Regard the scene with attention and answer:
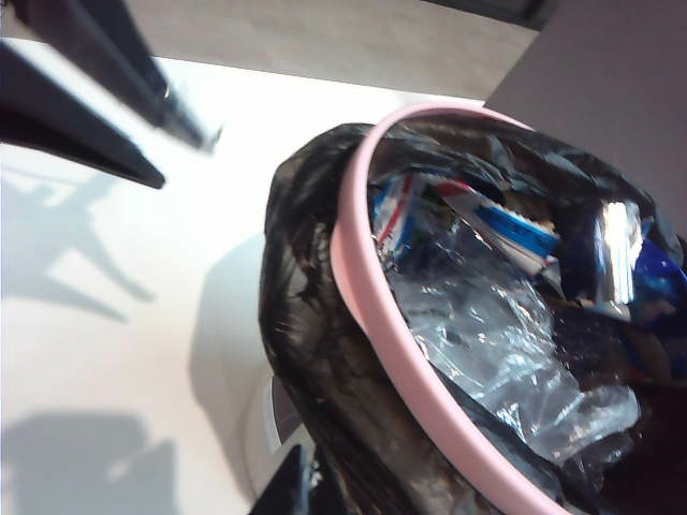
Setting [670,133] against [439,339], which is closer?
[439,339]

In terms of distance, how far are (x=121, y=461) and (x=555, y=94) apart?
0.672 metres

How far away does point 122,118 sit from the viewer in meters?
0.535

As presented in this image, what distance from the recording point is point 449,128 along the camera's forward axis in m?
0.256

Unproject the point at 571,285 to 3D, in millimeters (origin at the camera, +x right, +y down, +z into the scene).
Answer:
(113, 15, 249)

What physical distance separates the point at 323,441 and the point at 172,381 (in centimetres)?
25.1

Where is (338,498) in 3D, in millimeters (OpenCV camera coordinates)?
(-2, 40, 80)

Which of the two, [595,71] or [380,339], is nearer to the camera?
[380,339]

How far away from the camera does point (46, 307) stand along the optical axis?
0.387 meters

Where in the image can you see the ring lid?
[375, 323]

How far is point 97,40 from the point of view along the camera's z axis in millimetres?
147

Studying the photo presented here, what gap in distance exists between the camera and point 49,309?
388 mm

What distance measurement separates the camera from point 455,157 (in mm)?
244

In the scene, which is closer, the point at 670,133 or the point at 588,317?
the point at 588,317

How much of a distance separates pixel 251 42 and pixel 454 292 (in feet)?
6.962

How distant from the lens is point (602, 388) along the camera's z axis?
0.786 ft

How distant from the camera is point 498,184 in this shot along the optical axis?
0.250 metres

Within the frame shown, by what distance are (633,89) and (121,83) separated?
625 millimetres
